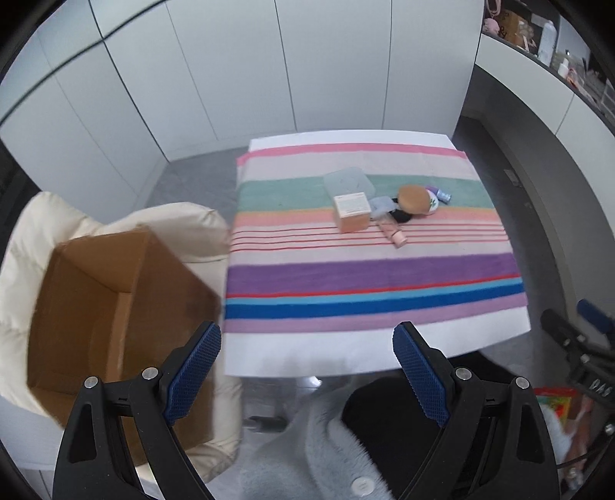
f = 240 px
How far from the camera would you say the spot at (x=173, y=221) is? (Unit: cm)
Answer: 37.7 cm
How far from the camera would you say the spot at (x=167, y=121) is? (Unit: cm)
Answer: 103.2 cm
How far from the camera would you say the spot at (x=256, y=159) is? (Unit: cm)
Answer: 50.8 cm
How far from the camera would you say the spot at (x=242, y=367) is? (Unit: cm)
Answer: 31.6 cm
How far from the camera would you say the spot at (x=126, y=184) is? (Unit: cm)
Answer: 97.1 cm
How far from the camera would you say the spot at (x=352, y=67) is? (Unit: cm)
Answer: 79.5 cm
